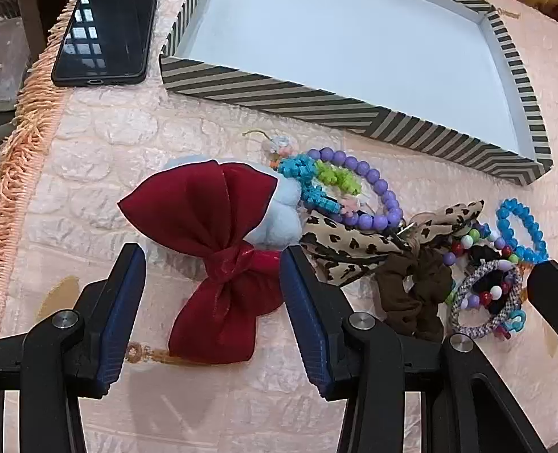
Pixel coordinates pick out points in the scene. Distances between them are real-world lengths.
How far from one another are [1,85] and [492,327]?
2.568 ft

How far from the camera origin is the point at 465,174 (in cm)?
25.2

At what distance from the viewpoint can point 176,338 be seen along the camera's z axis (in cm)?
16.2

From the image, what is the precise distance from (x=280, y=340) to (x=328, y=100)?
14.4 cm

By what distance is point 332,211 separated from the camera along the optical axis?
0.203 metres

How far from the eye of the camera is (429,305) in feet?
0.630

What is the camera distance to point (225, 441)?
0.556 feet

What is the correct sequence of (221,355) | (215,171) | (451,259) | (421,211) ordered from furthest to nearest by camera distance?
1. (421,211)
2. (451,259)
3. (221,355)
4. (215,171)

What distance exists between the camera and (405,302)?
0.186 metres

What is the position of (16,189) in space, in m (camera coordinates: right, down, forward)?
(-0.166, -0.018, 0.179)

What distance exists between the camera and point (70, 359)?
6.7cm

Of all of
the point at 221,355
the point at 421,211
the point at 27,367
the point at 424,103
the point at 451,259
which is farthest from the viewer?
the point at 424,103

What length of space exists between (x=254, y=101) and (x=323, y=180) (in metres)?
0.069

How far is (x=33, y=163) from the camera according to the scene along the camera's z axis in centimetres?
18.6

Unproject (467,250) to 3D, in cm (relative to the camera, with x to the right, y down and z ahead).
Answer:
(13.6, 2.2, 22.7)

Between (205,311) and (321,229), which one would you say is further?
(321,229)

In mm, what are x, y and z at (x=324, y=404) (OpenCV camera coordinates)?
(31, 104, 186)

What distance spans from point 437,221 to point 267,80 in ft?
0.465

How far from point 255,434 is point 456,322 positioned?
0.141 meters

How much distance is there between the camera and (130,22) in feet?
0.745

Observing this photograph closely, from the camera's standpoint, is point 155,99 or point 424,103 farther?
point 424,103

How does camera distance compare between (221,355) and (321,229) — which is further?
(321,229)
